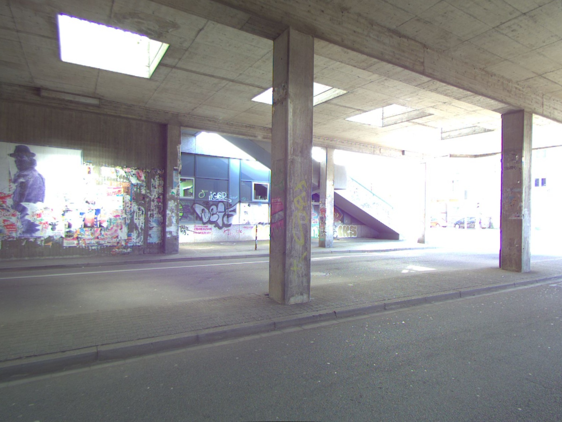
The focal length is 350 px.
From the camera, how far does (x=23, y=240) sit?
34.0ft

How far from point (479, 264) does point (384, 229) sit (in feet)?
40.3

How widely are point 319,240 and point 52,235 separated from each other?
33.8ft

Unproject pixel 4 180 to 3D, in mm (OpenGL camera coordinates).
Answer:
(-8009, 836, -10130)

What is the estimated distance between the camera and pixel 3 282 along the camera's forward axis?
7175 millimetres

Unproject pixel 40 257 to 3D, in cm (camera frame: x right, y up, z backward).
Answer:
(-709, -133, -1026)

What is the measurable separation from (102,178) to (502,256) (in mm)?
12166

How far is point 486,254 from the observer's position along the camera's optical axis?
518 inches

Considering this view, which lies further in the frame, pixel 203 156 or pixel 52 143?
pixel 203 156

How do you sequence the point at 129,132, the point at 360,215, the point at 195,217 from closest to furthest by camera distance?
the point at 129,132 → the point at 195,217 → the point at 360,215

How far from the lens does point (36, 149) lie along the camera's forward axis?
414 inches

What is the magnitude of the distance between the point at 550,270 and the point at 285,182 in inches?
313

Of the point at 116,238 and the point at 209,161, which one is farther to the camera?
the point at 209,161

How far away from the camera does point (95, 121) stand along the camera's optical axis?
11.3 meters

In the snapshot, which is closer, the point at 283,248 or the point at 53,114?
the point at 283,248

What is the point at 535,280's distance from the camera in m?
7.86

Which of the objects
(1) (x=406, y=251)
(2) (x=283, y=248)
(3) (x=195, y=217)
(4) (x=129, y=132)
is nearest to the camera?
(2) (x=283, y=248)

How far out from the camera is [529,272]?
840 centimetres

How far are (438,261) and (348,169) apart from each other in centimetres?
1141

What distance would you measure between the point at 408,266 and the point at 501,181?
3.28m

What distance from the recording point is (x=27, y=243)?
1042 centimetres

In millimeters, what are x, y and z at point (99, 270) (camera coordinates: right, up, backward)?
(-4556, -1433, -8749)

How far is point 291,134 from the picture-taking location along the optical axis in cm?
523
